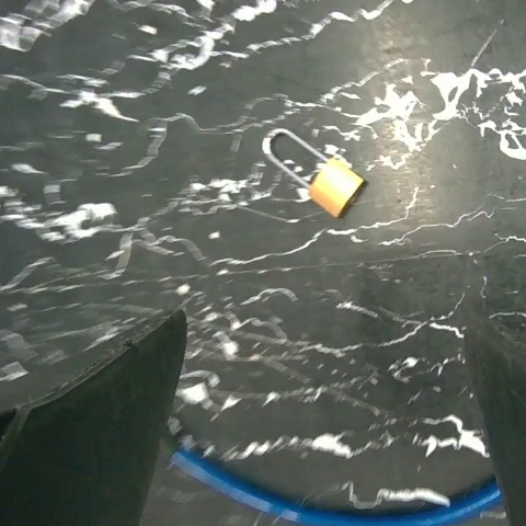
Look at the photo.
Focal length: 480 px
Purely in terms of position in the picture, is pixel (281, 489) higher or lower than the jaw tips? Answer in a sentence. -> In the picture, pixel (281, 489) appears lower than the jaw tips.
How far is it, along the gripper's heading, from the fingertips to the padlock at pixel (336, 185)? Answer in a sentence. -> In the pointing direction, the distance still to close between the jaws and the padlock at pixel (336, 185) is 0.150 meters.
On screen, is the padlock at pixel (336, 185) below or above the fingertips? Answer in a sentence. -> The padlock at pixel (336, 185) appears above the fingertips in the picture.
